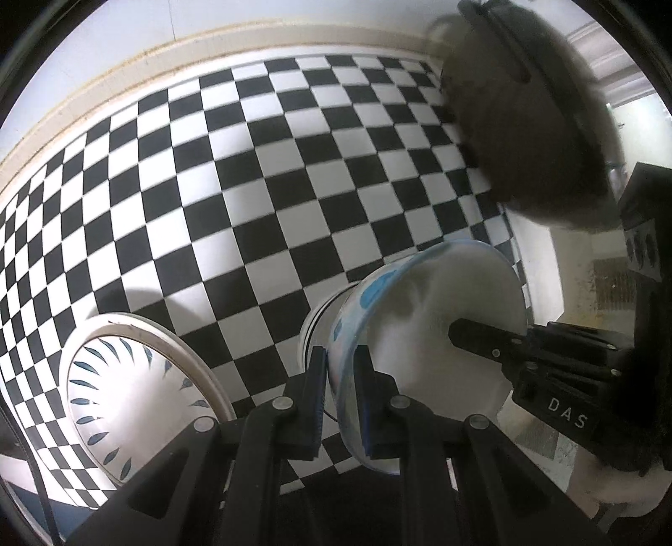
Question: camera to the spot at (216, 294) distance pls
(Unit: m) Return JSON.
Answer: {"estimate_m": 0.222}

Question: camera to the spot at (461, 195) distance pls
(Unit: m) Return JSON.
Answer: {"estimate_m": 0.309}

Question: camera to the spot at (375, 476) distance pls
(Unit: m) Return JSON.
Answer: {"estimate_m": 0.239}

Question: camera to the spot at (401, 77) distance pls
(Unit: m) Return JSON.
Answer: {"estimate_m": 0.288}

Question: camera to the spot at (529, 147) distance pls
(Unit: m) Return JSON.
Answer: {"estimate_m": 0.190}

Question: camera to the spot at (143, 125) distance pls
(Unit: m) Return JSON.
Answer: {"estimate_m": 0.191}

